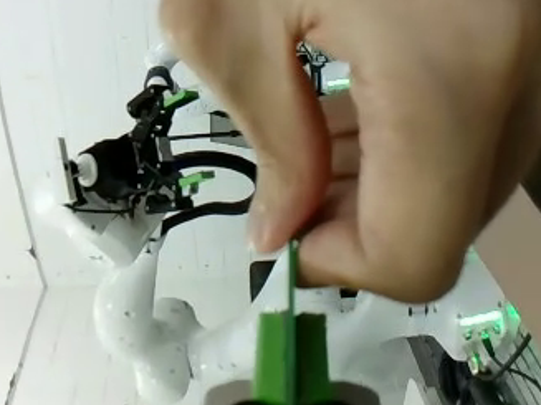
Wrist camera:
**How far is the spot at 70,197 from me, looking through this camera? Reply in plain English.**
Somewhere near 0.65 m.

**How far is the spot at 32,52 from me, looking through this camera? Reply in plain English.**
Somewhere near 3.06 m.

**How far is the spot at 105,95 from me, looking through this camera? Reply in plain English.**
Somewhere near 3.28 m.

